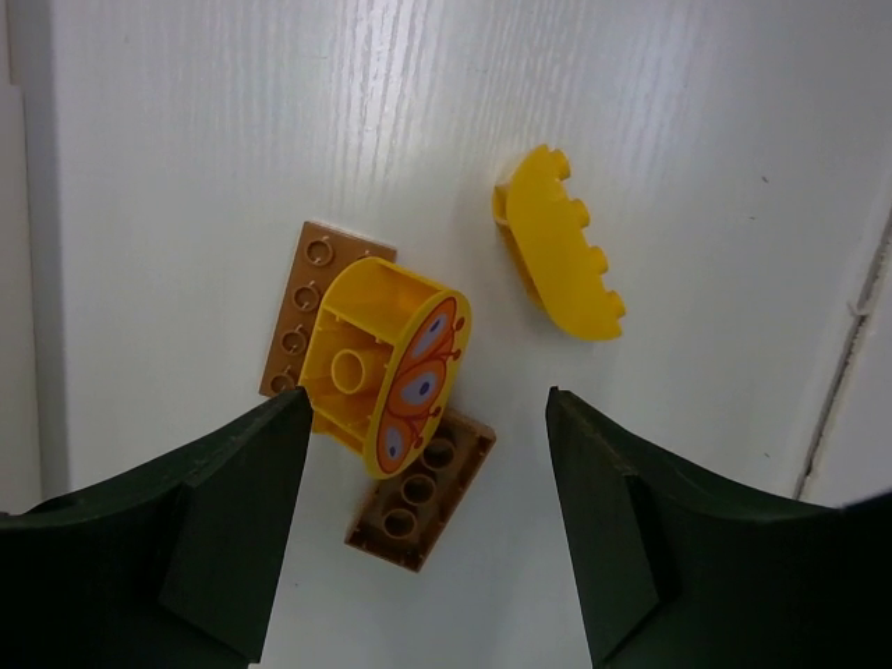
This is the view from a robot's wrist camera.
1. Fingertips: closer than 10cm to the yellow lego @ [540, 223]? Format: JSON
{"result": true}
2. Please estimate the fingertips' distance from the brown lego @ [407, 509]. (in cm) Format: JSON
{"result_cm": 7.3}
